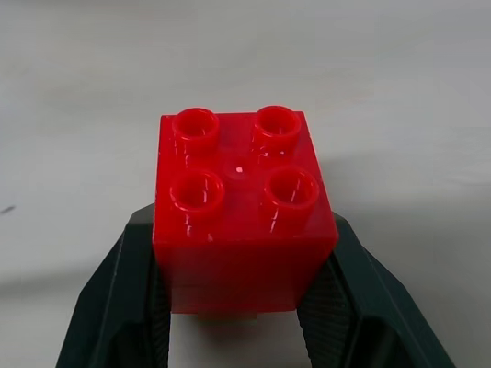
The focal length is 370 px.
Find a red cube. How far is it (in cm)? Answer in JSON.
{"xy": [245, 228], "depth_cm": 6.2}
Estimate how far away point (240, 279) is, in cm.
7.0
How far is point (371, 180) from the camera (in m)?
0.105
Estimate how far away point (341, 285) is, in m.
0.062
